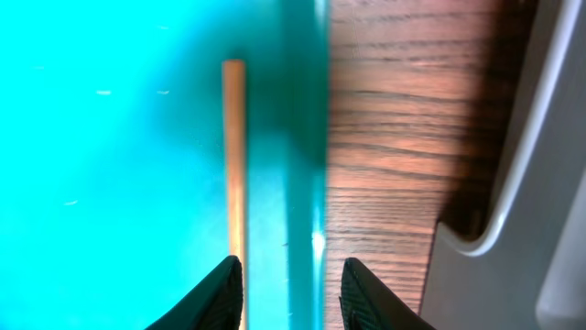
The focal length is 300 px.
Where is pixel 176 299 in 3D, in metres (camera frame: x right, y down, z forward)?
(-0.059, 0.070, 0.153)

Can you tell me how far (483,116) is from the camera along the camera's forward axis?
0.118m

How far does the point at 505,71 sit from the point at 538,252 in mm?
69

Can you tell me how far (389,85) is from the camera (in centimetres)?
11.6

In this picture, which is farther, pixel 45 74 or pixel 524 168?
pixel 45 74

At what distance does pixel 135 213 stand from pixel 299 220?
76 millimetres

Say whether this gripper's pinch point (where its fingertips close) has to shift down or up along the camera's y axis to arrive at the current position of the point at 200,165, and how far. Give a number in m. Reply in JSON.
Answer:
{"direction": "up", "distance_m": 0.034}

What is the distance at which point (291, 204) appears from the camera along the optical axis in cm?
13.0

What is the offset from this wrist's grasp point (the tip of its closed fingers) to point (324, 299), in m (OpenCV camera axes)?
(0.018, 0.034, 0.055)

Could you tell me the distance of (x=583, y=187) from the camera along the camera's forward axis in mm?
70

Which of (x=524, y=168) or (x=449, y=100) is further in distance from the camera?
(x=449, y=100)

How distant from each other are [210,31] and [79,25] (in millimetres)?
50

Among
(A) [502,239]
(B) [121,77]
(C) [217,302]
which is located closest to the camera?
(C) [217,302]

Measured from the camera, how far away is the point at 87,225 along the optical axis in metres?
0.140

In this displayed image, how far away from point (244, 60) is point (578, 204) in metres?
0.107

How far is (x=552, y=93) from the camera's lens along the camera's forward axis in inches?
3.01

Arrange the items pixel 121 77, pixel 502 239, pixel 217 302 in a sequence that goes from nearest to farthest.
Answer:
pixel 217 302
pixel 502 239
pixel 121 77

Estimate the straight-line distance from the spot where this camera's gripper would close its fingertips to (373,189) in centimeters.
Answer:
5.6

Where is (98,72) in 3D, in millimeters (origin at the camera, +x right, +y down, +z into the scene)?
(-76, -36, 116)

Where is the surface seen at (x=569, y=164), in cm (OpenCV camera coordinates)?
(6.9, 0.0, 7.2)

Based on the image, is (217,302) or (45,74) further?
(45,74)

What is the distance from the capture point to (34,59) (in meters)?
0.116

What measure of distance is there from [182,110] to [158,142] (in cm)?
1.8

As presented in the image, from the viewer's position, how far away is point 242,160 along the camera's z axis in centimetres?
12.3

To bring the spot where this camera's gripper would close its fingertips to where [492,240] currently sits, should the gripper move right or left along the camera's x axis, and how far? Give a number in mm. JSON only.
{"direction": "right", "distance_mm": 67}

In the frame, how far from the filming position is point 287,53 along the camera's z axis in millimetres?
111

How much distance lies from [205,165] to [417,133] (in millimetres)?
90
